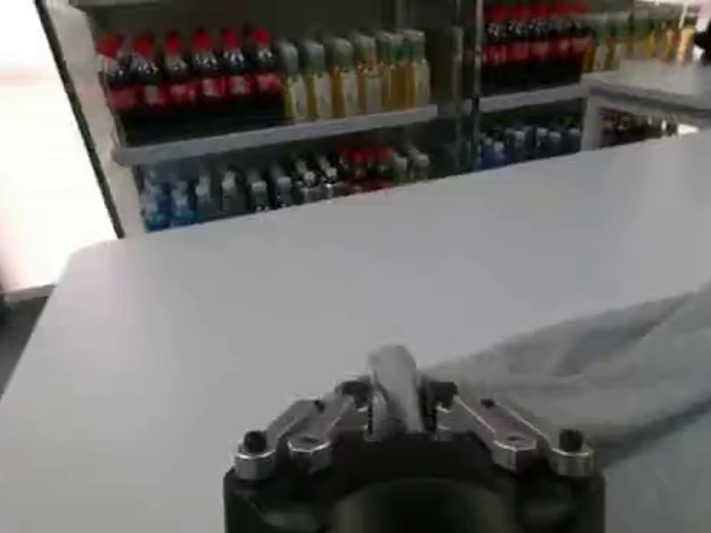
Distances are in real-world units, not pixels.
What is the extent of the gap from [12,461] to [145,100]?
1.09m

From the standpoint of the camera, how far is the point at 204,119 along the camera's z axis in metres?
1.27

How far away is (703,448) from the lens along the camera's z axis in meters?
0.25

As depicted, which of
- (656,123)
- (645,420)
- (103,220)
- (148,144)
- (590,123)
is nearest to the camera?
(645,420)

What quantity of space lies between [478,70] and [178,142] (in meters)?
0.81

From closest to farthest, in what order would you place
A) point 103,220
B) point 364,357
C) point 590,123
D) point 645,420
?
point 645,420, point 364,357, point 590,123, point 103,220

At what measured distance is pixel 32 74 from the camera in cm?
163.7

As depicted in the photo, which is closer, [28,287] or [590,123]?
[590,123]

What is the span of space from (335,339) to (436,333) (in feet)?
0.26

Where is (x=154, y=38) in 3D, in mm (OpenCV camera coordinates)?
(-537, -609, 1291)

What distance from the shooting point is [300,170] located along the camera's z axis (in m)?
1.45

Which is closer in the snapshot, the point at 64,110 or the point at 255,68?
the point at 255,68

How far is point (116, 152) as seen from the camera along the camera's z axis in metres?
1.21

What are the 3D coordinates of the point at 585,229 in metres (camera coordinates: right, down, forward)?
(0.243, -0.039, 0.496)

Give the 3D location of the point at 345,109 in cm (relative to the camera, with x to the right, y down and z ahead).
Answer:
(-2.8, -43.7, 133.8)

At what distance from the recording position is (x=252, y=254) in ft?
1.68

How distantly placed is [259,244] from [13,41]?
1.62 metres

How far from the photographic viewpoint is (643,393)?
26.9 cm

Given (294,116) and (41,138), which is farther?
(41,138)

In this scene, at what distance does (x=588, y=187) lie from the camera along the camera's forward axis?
59.7 cm

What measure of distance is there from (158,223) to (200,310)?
99.9 cm

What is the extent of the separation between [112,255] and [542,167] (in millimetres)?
568

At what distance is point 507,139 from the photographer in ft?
5.10
